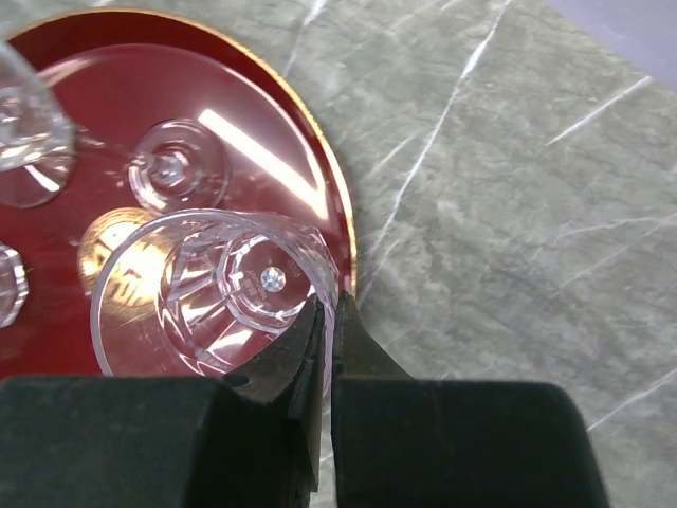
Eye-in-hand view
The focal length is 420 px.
Q: Find the depth of the spot at pixel (409, 349).
A) 0.554 m
B) 0.254 m
A: B) 0.254 m
Q: i need the depth for the spot at pixel (282, 417)
A) 0.179 m
B) 0.353 m
C) 0.091 m
D) 0.046 m
A: D) 0.046 m
Q: Give me the range from the camera to the spot at pixel (592, 402).
A) 0.242 m
B) 0.975 m
C) 0.121 m
D) 0.486 m
A: A) 0.242 m
Q: camera to the spot at pixel (293, 25) distance pls
A) 0.256 m
B) 0.119 m
C) 1.173 m
D) 0.548 m
A: A) 0.256 m
Q: What is the Euclidean distance between the spot at pixel (293, 25) and the spot at pixel (592, 402)?
A) 0.290 m
B) 0.435 m
C) 0.193 m
D) 0.651 m
A: A) 0.290 m
Q: camera to the spot at pixel (211, 279) distance pls
A) 0.213 m
B) 0.114 m
C) 0.749 m
D) 0.400 m
A: A) 0.213 m
Q: What's the distance from my viewpoint to the spot at pixel (65, 313)?
A) 0.276 m
B) 0.598 m
A: A) 0.276 m
Q: i need the depth for the spot at pixel (401, 106)
A) 0.064 m
B) 0.126 m
C) 0.032 m
D) 0.250 m
A: D) 0.250 m
